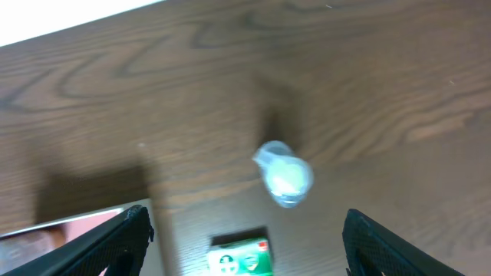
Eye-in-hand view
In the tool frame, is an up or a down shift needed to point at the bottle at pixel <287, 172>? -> down
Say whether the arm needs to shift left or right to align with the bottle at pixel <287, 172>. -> right
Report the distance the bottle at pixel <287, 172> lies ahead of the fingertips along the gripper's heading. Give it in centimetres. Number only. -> 14
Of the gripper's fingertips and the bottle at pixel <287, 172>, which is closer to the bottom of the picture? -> the gripper's fingertips
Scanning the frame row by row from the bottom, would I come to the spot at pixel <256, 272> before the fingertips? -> yes
